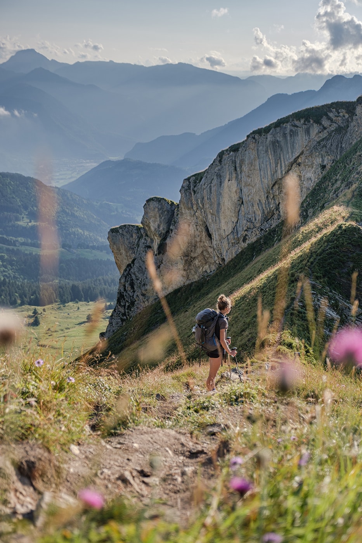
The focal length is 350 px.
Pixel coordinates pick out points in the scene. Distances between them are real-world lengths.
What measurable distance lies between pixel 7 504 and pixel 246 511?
1883 mm

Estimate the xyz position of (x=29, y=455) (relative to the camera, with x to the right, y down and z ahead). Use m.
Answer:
(-1.41, 1.71, 3.22)

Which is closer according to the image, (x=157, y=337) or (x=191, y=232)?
(x=157, y=337)

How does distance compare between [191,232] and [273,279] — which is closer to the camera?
[273,279]

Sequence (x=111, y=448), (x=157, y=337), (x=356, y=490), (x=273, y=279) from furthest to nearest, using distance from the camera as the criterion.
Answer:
(x=157, y=337) > (x=273, y=279) > (x=111, y=448) > (x=356, y=490)

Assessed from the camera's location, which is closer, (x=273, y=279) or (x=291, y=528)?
(x=291, y=528)

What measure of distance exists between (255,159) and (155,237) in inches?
999

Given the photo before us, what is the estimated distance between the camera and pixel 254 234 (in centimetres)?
5338

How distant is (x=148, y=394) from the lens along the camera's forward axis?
7.12m

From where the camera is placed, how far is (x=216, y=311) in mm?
8930

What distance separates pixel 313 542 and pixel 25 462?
2.43 metres

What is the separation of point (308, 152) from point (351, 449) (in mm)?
50464

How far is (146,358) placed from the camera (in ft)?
107

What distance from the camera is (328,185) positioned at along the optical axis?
1556 inches

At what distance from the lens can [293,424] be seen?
4414 millimetres

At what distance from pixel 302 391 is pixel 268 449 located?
12.3 feet

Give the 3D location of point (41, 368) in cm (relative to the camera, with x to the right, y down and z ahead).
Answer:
(-199, 138, 495)

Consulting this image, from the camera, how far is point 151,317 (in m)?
61.7

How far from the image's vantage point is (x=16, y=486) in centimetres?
289

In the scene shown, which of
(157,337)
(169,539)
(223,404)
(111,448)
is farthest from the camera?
(157,337)

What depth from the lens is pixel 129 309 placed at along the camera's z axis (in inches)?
2825

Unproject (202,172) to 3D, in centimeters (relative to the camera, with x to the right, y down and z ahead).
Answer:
(394, -1836, 6412)

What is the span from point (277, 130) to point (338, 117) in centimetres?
819
